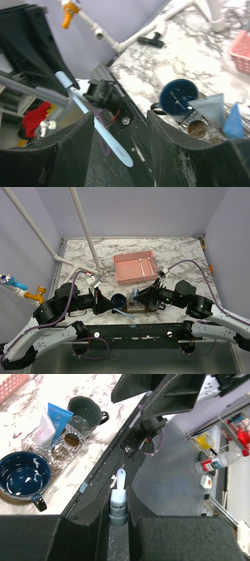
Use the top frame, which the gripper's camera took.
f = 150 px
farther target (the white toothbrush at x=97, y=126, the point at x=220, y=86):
the point at x=220, y=86
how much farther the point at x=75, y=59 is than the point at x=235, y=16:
26.3 cm
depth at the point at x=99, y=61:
77.8 cm
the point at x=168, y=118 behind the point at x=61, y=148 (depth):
37.5 cm
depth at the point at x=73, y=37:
65.0 cm
